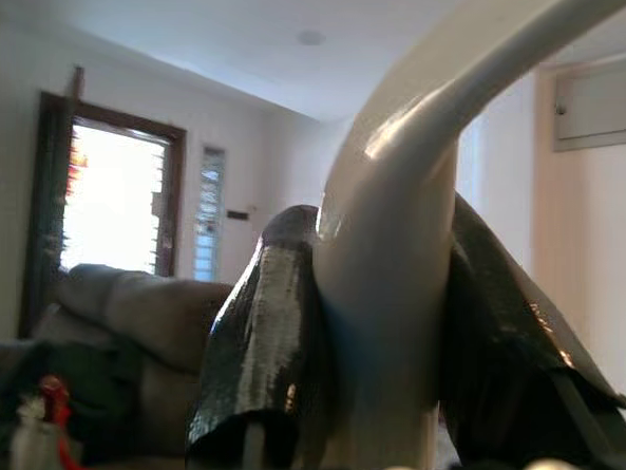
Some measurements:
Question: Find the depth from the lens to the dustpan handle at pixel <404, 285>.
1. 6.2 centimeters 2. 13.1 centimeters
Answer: 1

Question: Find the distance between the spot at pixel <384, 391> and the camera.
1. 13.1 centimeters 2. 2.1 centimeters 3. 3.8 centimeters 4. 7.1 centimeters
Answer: 4

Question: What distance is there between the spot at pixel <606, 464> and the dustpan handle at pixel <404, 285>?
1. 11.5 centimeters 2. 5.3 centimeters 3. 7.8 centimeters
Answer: 2

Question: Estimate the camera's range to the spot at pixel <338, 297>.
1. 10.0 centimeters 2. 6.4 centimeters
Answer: 2

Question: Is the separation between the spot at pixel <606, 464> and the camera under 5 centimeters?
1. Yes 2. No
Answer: 2

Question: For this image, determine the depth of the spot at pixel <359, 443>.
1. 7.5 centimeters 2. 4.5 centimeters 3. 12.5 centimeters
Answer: 1

